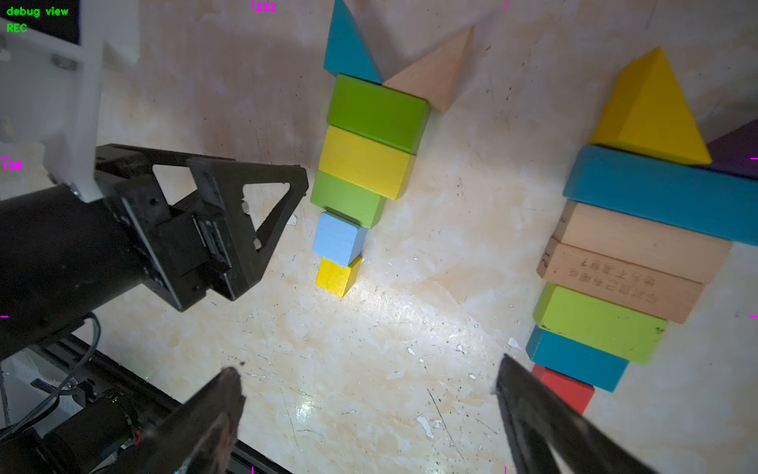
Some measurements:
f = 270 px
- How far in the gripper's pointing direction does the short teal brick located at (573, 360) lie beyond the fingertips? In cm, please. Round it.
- About 6 centimetres
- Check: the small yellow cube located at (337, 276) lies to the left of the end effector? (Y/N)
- Y
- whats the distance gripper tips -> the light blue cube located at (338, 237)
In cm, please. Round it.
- About 11 centimetres
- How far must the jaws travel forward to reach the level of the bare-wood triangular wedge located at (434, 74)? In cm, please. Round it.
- About 12 centimetres
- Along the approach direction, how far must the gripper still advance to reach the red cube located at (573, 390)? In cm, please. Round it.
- About 5 centimetres
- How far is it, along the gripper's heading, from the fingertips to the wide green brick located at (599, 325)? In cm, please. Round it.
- About 6 centimetres
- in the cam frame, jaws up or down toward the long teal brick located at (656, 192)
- Up
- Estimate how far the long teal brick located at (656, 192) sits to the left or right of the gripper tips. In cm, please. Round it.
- Right by 16 centimetres
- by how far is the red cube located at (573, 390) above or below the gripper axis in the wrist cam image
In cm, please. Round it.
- Down by 8 centimetres
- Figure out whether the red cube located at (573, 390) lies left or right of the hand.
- Right
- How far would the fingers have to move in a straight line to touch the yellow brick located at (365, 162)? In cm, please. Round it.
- About 12 centimetres
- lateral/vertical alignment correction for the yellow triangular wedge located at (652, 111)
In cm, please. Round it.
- Right by 14 centimetres, then up by 8 centimetres
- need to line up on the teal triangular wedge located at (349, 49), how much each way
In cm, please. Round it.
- Left by 2 centimetres, then up by 11 centimetres
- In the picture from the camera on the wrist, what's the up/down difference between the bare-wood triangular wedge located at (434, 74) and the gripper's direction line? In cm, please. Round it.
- Up by 9 centimetres
